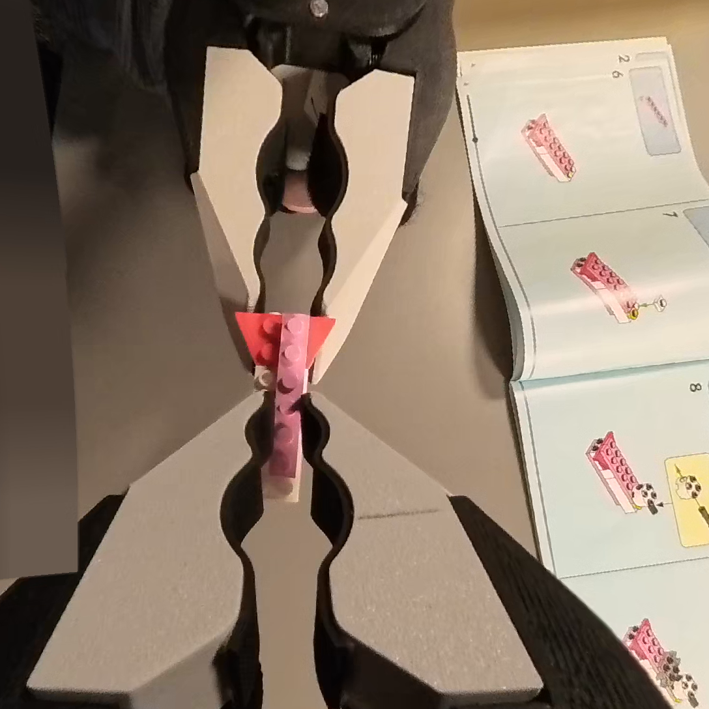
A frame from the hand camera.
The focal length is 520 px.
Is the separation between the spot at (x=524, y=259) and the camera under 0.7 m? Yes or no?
yes
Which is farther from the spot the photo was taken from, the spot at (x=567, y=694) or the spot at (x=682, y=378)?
the spot at (x=682, y=378)
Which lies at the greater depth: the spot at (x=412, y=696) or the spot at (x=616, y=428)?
Farther: the spot at (x=616, y=428)
